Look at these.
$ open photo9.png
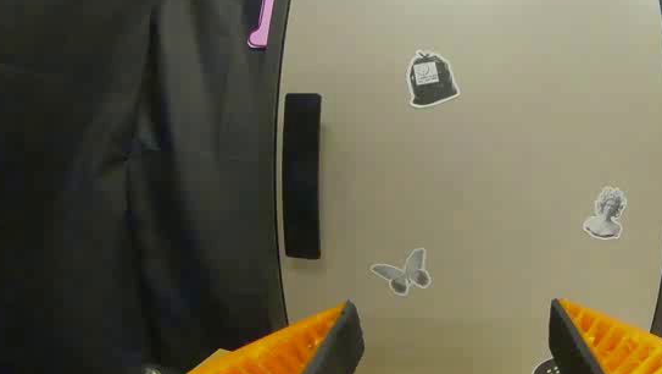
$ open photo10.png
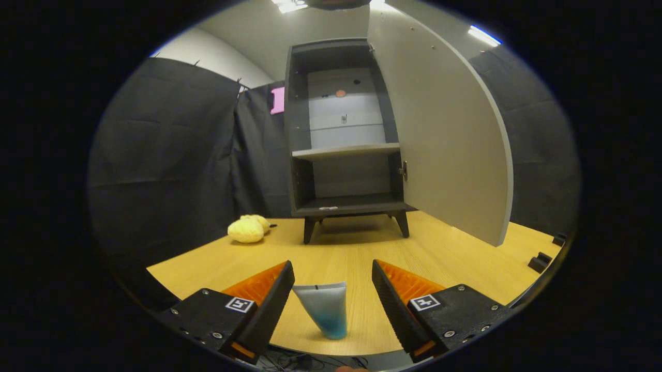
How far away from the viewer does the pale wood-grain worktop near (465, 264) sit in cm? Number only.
26.5

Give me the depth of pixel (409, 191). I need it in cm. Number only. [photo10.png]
41.9

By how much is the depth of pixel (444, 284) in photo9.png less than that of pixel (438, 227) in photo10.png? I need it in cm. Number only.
18.8

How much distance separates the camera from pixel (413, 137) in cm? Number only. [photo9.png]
31.6

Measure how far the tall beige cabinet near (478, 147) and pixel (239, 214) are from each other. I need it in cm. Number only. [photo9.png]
90.5

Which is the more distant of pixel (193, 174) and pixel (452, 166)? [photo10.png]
pixel (193, 174)

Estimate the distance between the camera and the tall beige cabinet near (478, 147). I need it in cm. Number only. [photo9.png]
30.1

